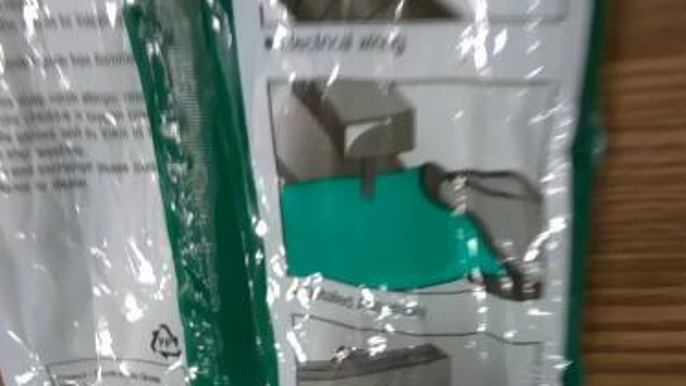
Q1. distance from camera to the surface at x=613, y=317? [centimetres] Leave out the unit.
A1. 11.8

Q2. distance from camera to the surface at x=135, y=184? [centimetres] Leave out the unit.
A2. 13.5

Q3. distance from camera to the surface at x=653, y=39? [centimetres] Leave out the unit.
A3. 10.2

Q4. distance from camera to the surface at x=81, y=135? [centimetres] Leave out the unit.
A4. 13.5

Q5. distance from camera to the surface at x=672, y=57? [centimetres] Leave out the unit.
A5. 10.2

Q6. distance from camera to the surface at x=140, y=85? [centimetres] Leave out the unit.
A6. 12.6

Q7. Looking at this photo, what's the depth of the surface at x=67, y=153? [centimetres] Leave out the unit.
A7. 13.8

